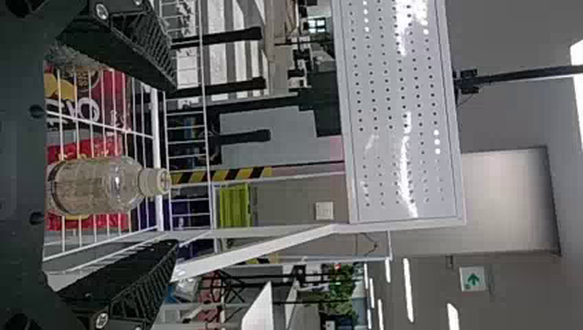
is point (470, 303) nearer to camera compared to point (340, 17)
(yes/no)
No
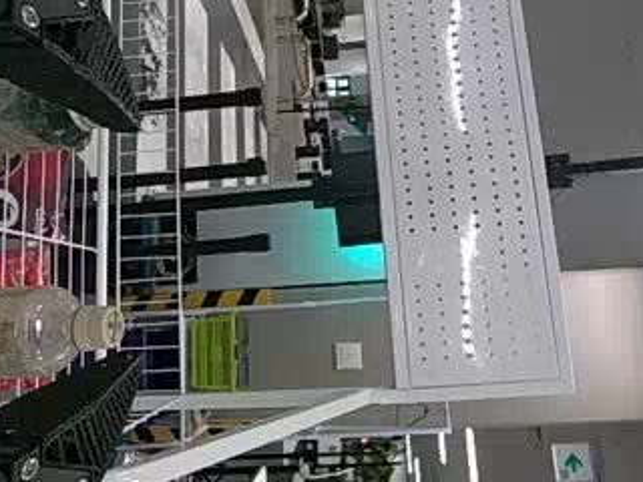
is point (471, 422) nearer to camera compared to point (461, 187)
(yes/no)
No
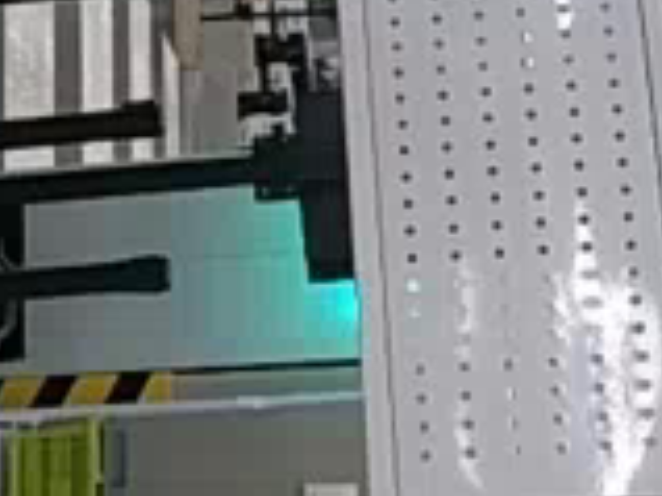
is point (306, 460) nearer to camera compared to point (131, 127)
(yes/no)
No
